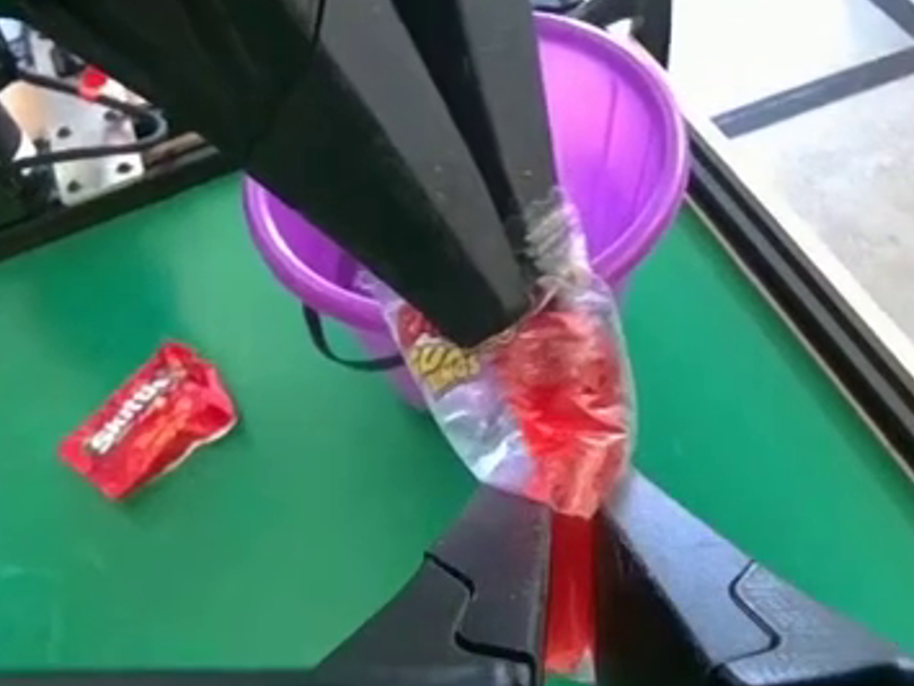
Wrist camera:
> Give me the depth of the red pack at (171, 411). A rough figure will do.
16 inches
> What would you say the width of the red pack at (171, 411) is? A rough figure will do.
3 inches
